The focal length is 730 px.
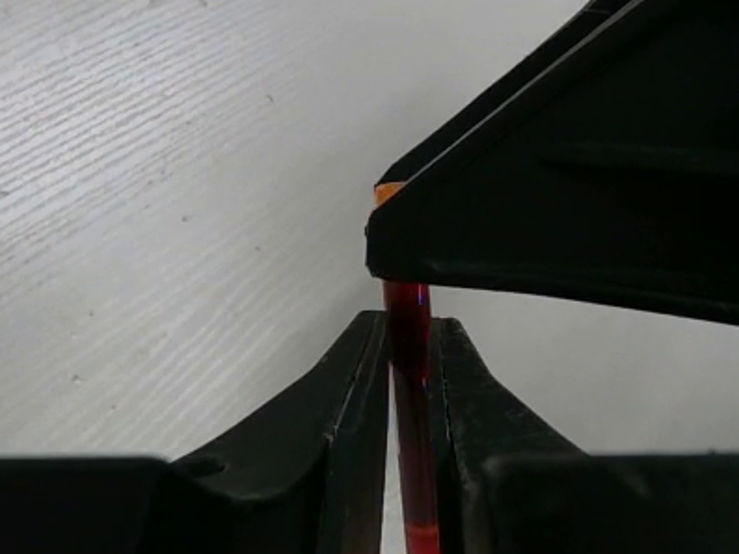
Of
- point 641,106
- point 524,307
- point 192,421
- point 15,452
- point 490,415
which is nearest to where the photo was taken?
point 490,415

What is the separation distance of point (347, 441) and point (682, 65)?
3.09 inches

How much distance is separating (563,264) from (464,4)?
0.830ft

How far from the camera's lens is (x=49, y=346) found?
0.793 ft

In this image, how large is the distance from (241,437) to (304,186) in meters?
0.208

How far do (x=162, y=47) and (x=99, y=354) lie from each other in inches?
4.47

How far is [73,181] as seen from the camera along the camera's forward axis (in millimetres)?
253

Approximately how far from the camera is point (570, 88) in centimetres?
11.7

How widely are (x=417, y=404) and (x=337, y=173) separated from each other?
17.0 cm

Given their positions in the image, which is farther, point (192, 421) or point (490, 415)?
point (192, 421)

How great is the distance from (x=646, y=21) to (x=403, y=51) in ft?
0.716

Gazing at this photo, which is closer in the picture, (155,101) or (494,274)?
(494,274)

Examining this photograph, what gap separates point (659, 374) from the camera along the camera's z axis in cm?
35.5

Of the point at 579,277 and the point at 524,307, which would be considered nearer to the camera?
the point at 579,277

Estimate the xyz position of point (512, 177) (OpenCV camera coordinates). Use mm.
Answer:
(24, -17, 120)

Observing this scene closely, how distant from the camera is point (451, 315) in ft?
1.011

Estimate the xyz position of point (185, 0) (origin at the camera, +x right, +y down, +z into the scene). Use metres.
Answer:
(-0.070, -0.105, 0.280)

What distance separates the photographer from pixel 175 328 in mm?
260

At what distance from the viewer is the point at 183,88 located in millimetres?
274

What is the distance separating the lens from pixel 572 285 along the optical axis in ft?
0.393

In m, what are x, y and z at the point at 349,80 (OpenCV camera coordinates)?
(-0.008, -0.082, 0.305)

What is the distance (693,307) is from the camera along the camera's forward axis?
0.370 ft

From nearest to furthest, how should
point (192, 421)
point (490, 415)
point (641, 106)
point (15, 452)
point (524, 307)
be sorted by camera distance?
point (490, 415), point (641, 106), point (15, 452), point (192, 421), point (524, 307)
